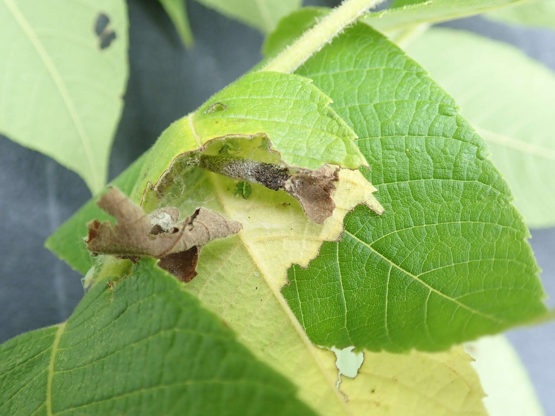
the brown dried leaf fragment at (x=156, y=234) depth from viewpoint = 8 centimetres.
